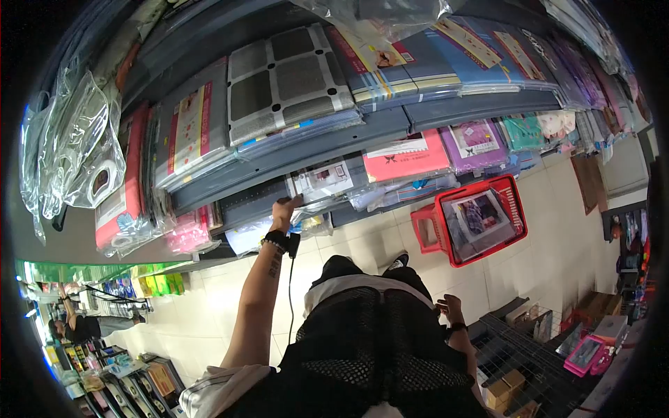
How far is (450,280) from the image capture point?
4.677 feet

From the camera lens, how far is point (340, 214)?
147.4 centimetres

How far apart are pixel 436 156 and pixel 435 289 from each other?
3.968 ft

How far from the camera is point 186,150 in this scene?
14.04 inches

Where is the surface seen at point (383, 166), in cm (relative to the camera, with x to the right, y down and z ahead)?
(13.8, -13.3, 64.1)

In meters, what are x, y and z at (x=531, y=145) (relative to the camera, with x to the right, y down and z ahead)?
(0.828, -0.279, 0.604)

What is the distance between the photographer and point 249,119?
0.343 m

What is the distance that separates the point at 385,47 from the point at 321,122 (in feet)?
0.792

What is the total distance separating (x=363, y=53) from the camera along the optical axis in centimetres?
36.9

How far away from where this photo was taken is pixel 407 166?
635mm

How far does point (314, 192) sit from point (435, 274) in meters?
1.217

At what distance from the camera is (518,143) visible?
0.618 meters

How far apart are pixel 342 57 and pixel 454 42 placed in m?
0.306

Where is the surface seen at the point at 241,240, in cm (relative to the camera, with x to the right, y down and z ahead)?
(-52.8, 16.7, 107.8)

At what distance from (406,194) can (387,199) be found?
0.140 m

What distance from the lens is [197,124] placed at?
14.14 inches

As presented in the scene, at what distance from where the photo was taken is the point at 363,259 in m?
1.478

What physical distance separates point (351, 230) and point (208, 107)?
124.9cm
